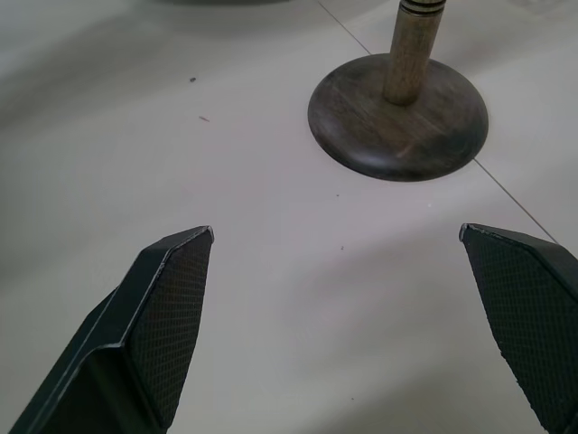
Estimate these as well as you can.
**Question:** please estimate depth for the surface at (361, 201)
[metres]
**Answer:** ~0.224 metres

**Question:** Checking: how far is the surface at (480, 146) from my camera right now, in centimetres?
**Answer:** ~23.7 centimetres

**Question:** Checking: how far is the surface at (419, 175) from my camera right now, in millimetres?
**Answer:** ~227 millimetres

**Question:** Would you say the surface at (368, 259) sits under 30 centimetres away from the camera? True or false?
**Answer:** True

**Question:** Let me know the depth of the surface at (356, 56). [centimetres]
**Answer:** ~29.8 centimetres

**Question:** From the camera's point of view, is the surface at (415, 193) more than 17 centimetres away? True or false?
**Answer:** True

